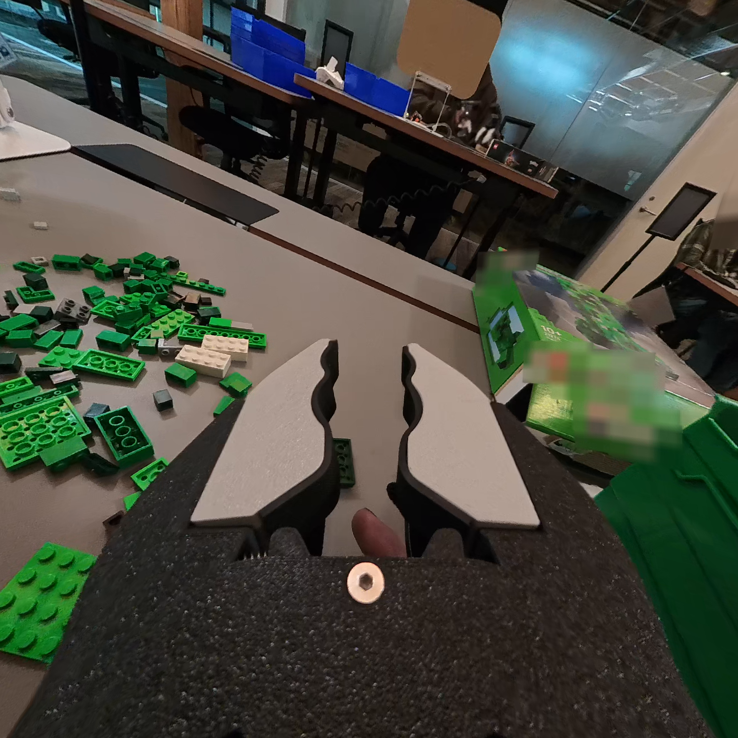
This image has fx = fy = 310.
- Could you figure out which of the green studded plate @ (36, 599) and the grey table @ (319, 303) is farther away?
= grey table
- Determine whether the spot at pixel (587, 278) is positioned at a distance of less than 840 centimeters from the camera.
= yes
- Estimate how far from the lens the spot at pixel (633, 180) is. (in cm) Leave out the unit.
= 297
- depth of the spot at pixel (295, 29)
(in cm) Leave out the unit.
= 178
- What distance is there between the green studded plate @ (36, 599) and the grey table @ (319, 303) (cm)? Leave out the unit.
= 28
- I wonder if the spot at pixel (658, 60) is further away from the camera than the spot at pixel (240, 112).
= yes
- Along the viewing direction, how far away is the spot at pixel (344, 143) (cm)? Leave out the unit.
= 345
